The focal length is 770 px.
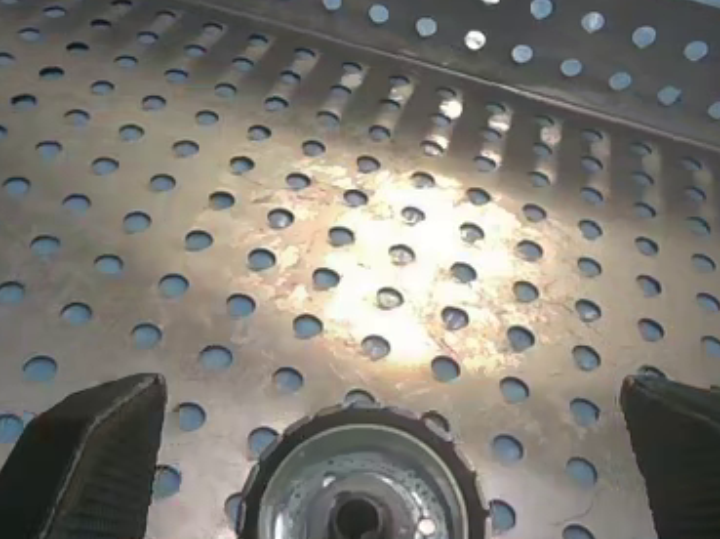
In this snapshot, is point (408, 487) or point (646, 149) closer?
point (408, 487)

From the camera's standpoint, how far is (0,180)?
0.186 m

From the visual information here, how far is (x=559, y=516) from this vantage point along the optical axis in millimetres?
151

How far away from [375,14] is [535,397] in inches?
5.27

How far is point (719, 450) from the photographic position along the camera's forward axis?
0.271 ft

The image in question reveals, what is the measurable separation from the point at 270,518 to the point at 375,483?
0.018m

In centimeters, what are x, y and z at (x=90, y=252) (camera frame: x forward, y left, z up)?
(17.6, 6.3, 0.4)

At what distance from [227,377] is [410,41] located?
0.446 feet

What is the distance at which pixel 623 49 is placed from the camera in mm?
237

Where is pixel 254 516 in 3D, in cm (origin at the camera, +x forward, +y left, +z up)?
(11.5, 1.6, -3.8)

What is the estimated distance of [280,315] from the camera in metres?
0.174

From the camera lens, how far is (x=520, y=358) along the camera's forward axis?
0.589 feet

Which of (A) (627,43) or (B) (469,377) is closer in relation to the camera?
(B) (469,377)

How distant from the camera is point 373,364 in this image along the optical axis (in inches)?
6.70

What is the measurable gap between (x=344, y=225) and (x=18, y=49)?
11.6 centimetres

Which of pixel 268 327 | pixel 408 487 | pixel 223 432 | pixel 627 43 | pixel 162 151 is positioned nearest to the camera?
pixel 408 487

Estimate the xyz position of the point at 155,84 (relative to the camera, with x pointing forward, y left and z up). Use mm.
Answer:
(226, 61, 55)

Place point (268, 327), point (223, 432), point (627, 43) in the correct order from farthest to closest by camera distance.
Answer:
point (627, 43)
point (268, 327)
point (223, 432)

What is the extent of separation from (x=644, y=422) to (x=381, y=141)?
5.47 inches

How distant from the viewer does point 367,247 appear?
0.195m

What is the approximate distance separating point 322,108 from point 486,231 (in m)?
0.063

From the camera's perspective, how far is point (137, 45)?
0.777ft

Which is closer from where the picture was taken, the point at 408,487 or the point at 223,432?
the point at 408,487
